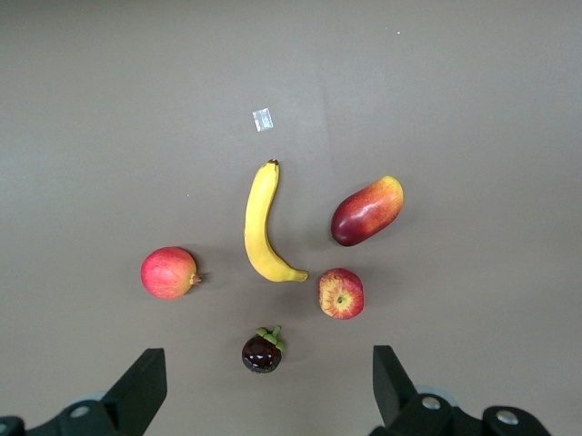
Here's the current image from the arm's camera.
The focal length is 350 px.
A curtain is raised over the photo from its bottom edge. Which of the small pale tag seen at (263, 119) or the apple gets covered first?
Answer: the apple
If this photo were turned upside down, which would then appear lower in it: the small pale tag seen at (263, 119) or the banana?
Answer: the small pale tag
